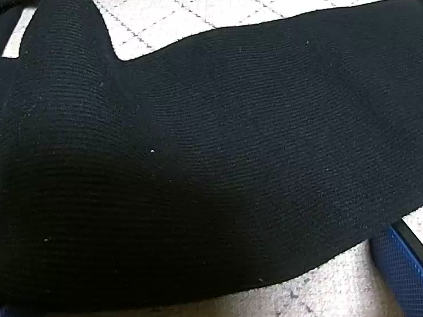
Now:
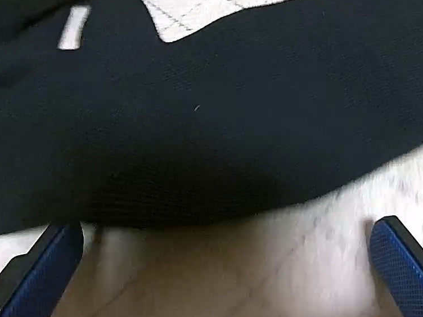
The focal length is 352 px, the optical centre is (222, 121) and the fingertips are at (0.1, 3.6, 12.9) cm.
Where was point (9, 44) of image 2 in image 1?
out of view
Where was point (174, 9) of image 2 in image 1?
[135, 21]
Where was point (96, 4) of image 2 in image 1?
[44, 7]
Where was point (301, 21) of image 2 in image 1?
[280, 46]
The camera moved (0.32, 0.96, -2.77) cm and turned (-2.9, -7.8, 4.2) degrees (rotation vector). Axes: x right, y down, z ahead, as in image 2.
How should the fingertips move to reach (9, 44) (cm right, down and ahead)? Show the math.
Match in image 1: out of view, so can't triangulate
Depth ≈ 21.1 cm
Right of the camera ≈ -15.1 cm
Down from the camera ≈ -5.5 cm
Offset = (right, down, depth) − fingertips = (-15.1, -5.5, 21.1) − (0.1, 3.6, 12.9) = (-15.2, -9.1, 8.2) cm
Would closing now pinch that exact spot? no
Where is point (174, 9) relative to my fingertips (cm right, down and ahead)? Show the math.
Match in image 1: (135, 21)
Lens distortion: small
With the camera's turn undone = (135, 21) rotated by (2.9, 7.8, -4.2) degrees = (176, 9)
Shift in x = 176 − 174 = 2 px, too small to triangulate
Depth ≈ 21.1 cm
Right of the camera ≈ -3.0 cm
Down from the camera ≈ -7.0 cm
Offset = (right, down, depth) − fingertips = (-3.0, -7.0, 21.1) − (0.1, 3.6, 12.9) = (-3.1, -10.6, 8.2) cm
Would closing now pinch that exact spot? no
